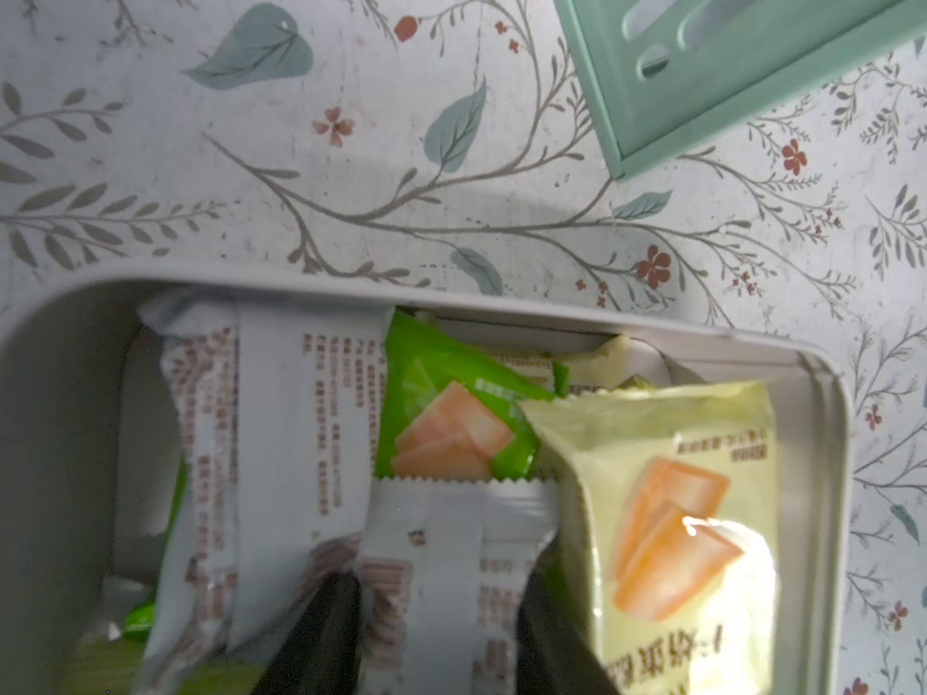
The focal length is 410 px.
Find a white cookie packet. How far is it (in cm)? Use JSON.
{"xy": [275, 372], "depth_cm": 7.9}
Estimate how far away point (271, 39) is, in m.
0.12
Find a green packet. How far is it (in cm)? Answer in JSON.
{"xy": [454, 428], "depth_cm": 9.4}
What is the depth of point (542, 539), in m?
0.08
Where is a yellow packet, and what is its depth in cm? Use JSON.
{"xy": [670, 456], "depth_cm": 8.1}
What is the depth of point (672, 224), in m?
0.16
